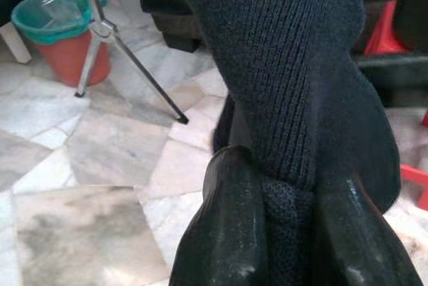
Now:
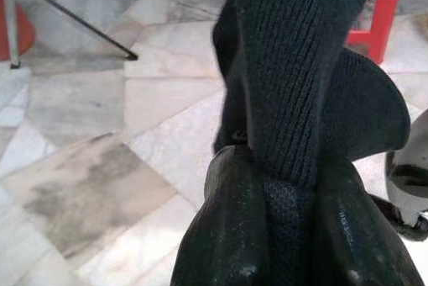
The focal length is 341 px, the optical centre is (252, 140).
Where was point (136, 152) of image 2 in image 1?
[147, 216]
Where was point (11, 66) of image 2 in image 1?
[75, 94]
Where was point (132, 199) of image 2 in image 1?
[121, 266]
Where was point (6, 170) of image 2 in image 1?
[23, 188]
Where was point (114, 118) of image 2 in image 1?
[141, 173]
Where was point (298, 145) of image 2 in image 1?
moved
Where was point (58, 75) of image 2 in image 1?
[111, 114]
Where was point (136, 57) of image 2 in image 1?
[186, 121]
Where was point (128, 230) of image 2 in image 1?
out of view
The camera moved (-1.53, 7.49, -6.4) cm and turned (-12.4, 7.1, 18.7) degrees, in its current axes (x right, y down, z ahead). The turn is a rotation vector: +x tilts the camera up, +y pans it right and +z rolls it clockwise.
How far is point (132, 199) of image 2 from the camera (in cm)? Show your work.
Same point in image 1: (121, 266)
Lens distortion: small
Without the rotation = (121, 266) rotated by (12.4, -7.1, -18.7) degrees = (117, 233)
Shift in y = 233 − 199 = 34 px
Pixels from centre = 233 − 140 = 93 px
Depth = (focal length × move down − pixels from centre × move ahead) ÷ shift = (341 × 7.49 − 93 × (-6.4)) ÷ 34 = (2554.09 − (-595.2)) ÷ 34 = 3149.29 ÷ 34 = 92.6 cm
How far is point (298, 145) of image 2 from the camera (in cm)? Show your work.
Same point in image 1: it moved, so can't triangulate
Depth ≈ 7.2 cm
